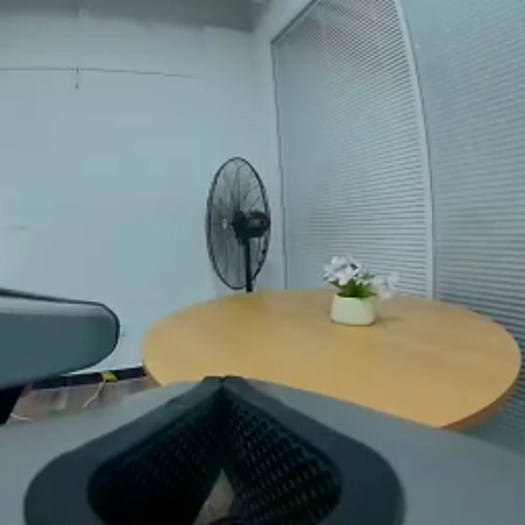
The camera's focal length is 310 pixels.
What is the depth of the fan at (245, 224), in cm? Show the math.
Physical size ≈ 38.2 cm
Edge pixels: (207, 224), (269, 224)
Size in pixels = 269 - 207 = 62 px
Distance from the camera = focal length · physical size / size in pixels = 310 · 38.2 / 62 = 191.0 cm
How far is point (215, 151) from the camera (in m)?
2.223
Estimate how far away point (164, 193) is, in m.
2.110
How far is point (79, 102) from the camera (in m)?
1.932
